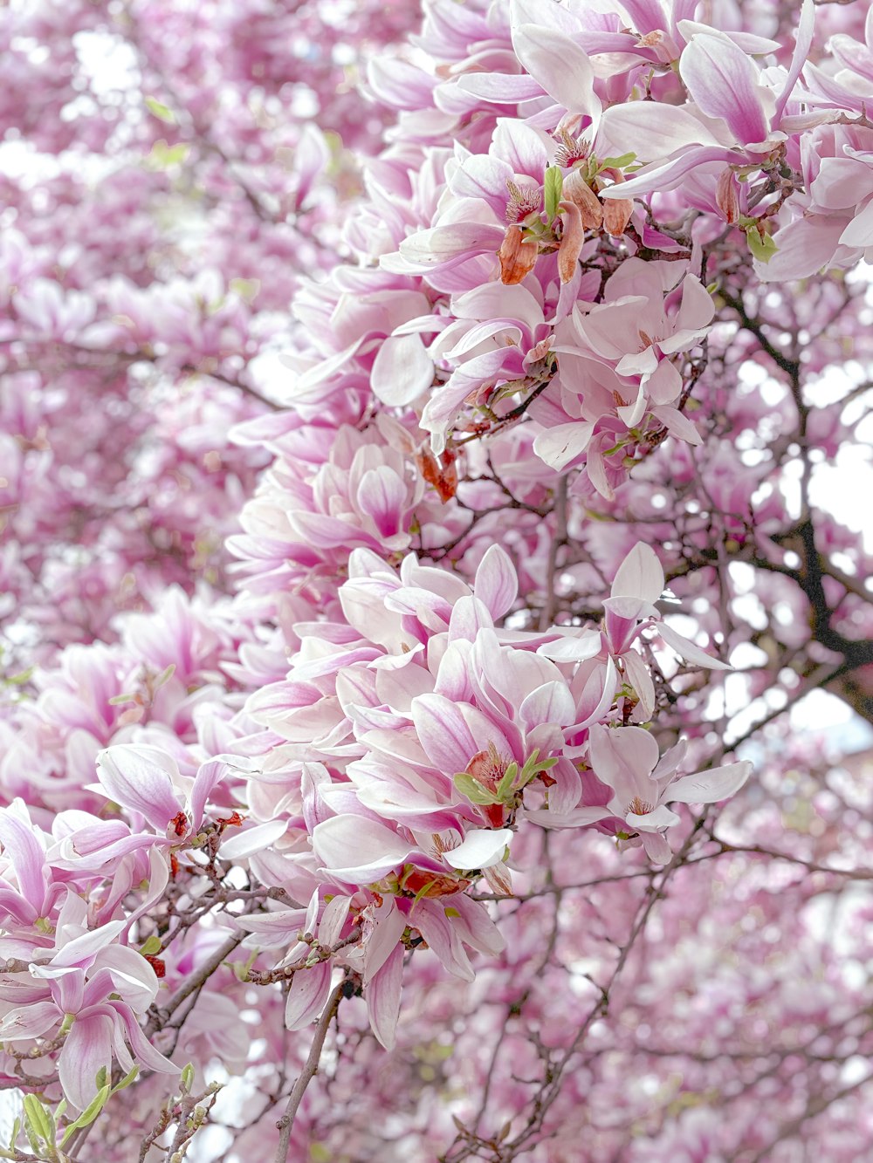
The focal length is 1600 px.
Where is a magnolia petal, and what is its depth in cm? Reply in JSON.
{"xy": [386, 998], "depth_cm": 91.0}
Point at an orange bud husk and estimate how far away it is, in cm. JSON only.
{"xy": [571, 241], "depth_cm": 91.1}
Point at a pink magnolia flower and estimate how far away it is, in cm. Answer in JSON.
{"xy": [653, 785], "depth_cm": 89.9}
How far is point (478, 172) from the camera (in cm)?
90.7
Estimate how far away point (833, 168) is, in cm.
87.8
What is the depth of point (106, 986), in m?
0.913
